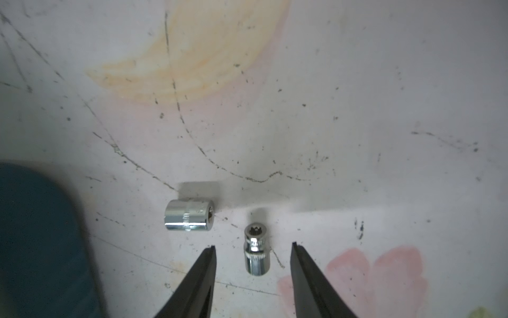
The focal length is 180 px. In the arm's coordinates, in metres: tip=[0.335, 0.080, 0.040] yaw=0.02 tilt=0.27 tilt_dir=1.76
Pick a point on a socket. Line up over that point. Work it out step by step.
Socket: pixel (255, 253)
Going straight down, the gripper lands at: (253, 240)
Error right in the picture ≈ 0.001 m
Error up in the picture ≈ -0.008 m
Picture right, in the arm's axes = (cos(yaw), sin(yaw)) = (cos(0.02), sin(0.02)) = (1.000, 0.020)
Picture up, in the arm's axes = (-sin(yaw), cos(yaw)) = (-0.020, 1.000)
Move = error right × picture right + error up × picture up = 0.001 × (1.000, 0.020) + (-0.008) × (-0.020, 1.000) = (0.001, -0.008) m
Target = tip + move = (0.335, 0.080) + (0.001, -0.008) = (0.336, 0.072) m
Distance to move = √(0.001² + (-0.008)²) = 0.008 m
Already lined up (within 0.02 m)? 0.008 < 0.02, so yes
